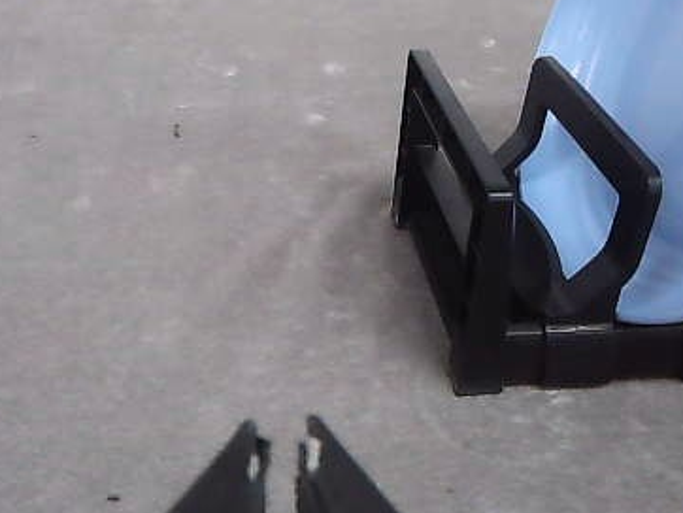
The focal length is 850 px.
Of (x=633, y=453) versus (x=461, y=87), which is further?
(x=461, y=87)

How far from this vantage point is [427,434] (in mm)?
283

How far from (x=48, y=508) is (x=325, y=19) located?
1.465 ft

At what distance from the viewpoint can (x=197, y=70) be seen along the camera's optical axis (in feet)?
1.75

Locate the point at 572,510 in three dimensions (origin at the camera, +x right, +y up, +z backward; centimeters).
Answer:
(6.8, -7.5, -26.1)

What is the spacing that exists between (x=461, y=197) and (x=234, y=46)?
0.30 m

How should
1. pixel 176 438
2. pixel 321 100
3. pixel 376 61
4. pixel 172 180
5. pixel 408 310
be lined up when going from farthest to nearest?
pixel 376 61 → pixel 321 100 → pixel 172 180 → pixel 408 310 → pixel 176 438

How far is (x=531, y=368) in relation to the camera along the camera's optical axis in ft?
0.99

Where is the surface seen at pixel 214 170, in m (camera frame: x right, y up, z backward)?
(-0.064, 0.043, -0.427)

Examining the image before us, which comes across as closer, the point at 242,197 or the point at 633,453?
the point at 633,453

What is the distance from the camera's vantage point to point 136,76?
52.3cm

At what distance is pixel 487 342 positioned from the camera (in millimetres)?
293

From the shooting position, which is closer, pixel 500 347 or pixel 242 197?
pixel 500 347

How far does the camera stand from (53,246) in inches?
14.37

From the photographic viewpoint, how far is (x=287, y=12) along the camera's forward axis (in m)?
0.63

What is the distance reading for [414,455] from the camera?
27.6cm

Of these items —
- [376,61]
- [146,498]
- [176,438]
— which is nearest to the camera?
[146,498]

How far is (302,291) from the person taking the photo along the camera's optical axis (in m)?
0.35

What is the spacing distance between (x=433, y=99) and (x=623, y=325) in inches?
4.19

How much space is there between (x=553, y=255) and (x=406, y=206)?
0.258 feet

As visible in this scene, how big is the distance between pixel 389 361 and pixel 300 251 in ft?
0.25

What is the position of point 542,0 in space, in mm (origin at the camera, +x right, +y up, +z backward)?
(152, 194, -660)
